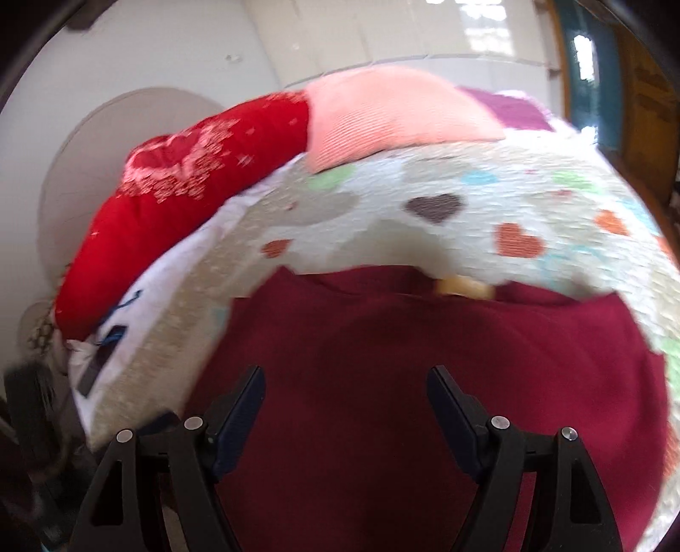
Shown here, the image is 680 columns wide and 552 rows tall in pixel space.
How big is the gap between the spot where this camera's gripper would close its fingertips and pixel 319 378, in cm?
5.8

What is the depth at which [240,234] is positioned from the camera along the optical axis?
15.61 inches

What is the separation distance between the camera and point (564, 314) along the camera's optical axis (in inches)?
6.02

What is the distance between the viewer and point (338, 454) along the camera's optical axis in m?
0.145

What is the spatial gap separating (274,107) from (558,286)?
707 millimetres

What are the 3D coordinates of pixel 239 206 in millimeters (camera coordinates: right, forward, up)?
(-207, 478, 192)

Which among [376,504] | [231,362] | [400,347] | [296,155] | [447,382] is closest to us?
[447,382]

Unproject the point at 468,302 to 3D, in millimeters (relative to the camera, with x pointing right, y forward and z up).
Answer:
(97, 185, -1)

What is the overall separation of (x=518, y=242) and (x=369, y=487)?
26.1 centimetres

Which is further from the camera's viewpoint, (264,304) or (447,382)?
(264,304)

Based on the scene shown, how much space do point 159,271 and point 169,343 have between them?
0.771 ft

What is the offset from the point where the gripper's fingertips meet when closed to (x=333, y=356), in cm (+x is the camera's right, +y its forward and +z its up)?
(-0.7, 5.9, -0.3)

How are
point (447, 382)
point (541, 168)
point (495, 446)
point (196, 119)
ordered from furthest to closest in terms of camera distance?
point (196, 119) → point (541, 168) → point (447, 382) → point (495, 446)

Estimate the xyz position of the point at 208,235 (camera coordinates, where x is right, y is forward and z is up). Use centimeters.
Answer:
(-25.3, 44.4, 12.5)

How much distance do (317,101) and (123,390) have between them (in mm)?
651

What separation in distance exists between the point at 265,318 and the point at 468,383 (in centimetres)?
17.4

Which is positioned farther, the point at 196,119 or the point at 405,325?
the point at 196,119

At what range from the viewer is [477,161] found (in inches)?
13.57

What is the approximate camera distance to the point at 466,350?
0.162 meters

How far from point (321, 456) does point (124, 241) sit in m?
0.513

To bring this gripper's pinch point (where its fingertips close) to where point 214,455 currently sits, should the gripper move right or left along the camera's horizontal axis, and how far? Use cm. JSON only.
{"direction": "left", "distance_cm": 3.9}

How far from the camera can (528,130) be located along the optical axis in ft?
1.353

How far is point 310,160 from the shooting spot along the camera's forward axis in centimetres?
44.5

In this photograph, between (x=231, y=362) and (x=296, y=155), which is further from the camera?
(x=296, y=155)

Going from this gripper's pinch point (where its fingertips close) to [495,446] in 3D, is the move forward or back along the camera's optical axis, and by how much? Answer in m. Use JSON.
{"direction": "back", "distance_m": 0.068}

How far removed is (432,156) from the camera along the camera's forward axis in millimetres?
387

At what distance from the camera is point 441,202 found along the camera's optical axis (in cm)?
30.1
